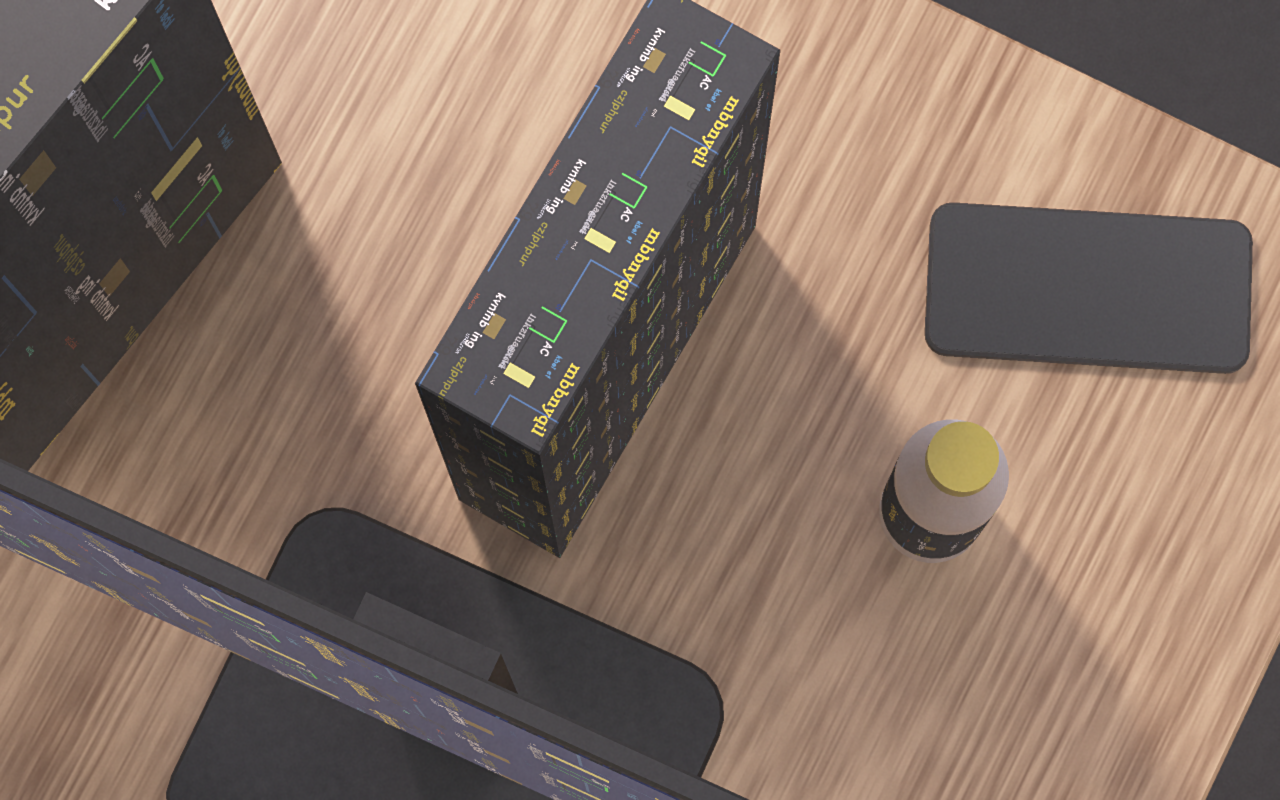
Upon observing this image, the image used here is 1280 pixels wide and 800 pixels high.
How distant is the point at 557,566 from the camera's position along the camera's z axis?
1.41 meters

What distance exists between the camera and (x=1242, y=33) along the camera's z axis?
2.30 meters

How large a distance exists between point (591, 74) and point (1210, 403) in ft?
1.09

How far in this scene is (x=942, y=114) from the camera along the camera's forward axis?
145.5 cm

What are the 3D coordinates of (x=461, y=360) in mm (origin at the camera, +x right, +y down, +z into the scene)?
(-67, -15, 1150)

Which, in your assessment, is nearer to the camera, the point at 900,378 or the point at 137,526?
the point at 137,526

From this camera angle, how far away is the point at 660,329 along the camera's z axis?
1.30 meters

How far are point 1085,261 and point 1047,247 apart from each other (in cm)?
1.9

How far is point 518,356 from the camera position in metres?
1.15

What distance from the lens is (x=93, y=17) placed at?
1.15m

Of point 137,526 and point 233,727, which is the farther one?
point 233,727

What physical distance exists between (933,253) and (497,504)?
0.805 ft

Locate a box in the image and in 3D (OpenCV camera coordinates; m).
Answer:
(604, 272), at (-0.013, -0.048, 1.156)

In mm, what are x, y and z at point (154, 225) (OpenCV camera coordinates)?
(-214, -77, 1342)

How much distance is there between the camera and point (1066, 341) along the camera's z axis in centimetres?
142.5

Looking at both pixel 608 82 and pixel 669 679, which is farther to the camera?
pixel 669 679

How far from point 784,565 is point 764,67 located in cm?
31.7

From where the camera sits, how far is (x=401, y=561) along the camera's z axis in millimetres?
1404
